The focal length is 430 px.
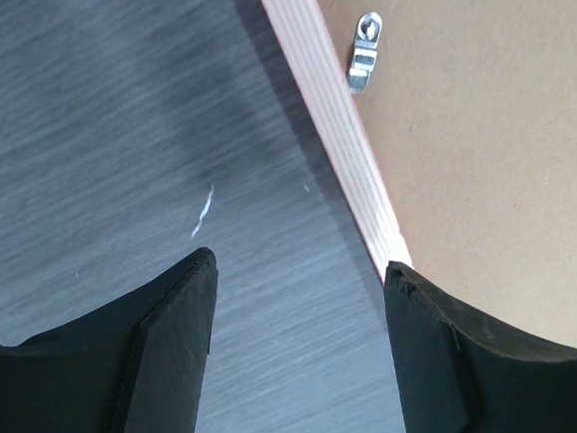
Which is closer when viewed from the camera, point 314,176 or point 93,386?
point 93,386

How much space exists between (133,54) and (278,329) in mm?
136

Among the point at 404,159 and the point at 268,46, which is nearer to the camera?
the point at 268,46

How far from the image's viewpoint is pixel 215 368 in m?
0.219

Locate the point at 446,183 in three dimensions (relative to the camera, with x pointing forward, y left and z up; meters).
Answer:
(0.175, -0.066, 0.014)

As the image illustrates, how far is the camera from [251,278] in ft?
0.628

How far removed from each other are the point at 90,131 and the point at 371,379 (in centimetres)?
18.8

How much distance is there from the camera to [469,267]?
0.654 feet

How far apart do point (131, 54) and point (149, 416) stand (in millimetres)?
109

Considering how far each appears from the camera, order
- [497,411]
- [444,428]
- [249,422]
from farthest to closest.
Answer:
1. [249,422]
2. [444,428]
3. [497,411]

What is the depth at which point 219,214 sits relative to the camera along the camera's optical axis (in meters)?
0.173

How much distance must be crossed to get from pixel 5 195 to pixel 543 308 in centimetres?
25.1

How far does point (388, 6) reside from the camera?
137mm

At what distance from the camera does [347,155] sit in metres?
0.144

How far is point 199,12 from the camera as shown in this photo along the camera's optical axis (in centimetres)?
13.5

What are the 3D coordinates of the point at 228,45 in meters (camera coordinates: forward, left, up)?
(0.141, 0.019, 0.056)

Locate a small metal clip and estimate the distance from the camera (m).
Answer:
(363, 53), 0.143 m

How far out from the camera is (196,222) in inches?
6.85
